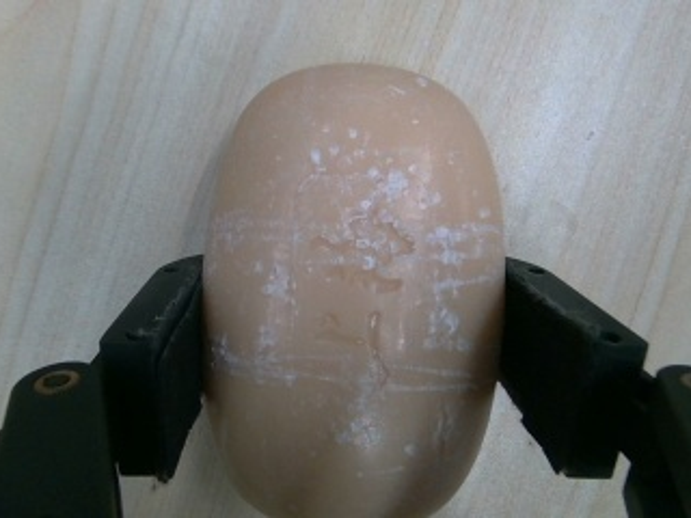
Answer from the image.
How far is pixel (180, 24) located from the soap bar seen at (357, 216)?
0.071m.

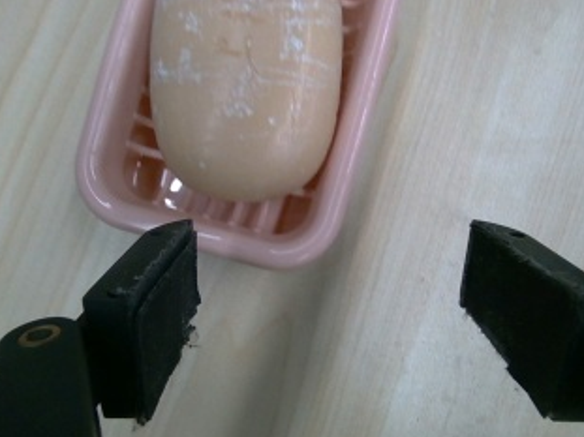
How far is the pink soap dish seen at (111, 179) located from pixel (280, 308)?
0.075m.

